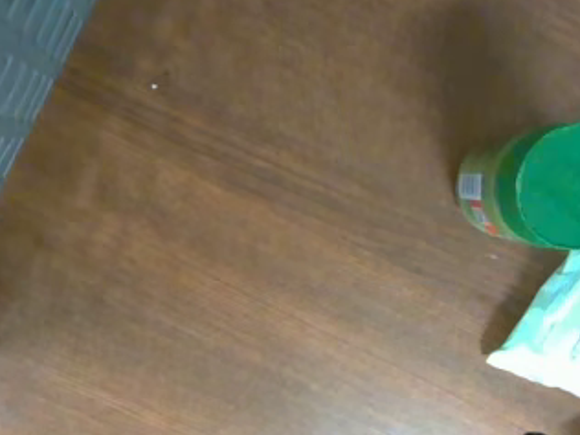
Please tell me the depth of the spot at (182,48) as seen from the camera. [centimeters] About 37.7 cm
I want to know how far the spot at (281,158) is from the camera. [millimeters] About 389 mm
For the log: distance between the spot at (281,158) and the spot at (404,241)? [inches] About 3.8 in
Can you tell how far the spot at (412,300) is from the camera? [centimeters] About 40.4 cm
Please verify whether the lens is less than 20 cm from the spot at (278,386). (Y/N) N
